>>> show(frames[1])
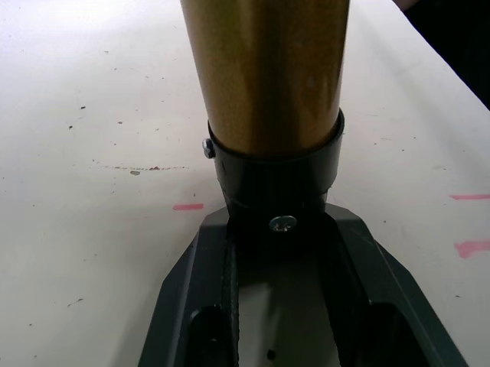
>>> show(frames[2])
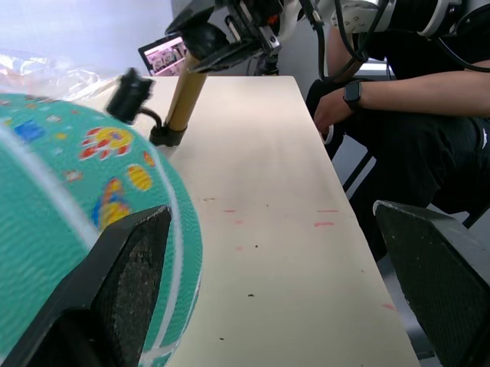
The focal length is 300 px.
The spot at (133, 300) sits 7 centimeters from the camera.
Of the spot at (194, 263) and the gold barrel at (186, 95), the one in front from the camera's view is the spot at (194, 263).
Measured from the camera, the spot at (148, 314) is 8 centimeters away.
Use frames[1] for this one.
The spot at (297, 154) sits 6 centimeters from the camera.
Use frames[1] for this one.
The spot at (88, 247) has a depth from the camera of 10 centimeters.
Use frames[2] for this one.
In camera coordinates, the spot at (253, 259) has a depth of 26 centimeters.
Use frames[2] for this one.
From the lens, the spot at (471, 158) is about 71 centimeters away.
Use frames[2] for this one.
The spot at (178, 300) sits 13 centimeters from the camera.
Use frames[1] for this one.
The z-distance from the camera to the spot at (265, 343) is 8 centimeters.
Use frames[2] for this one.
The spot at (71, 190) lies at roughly 11 centimeters from the camera.
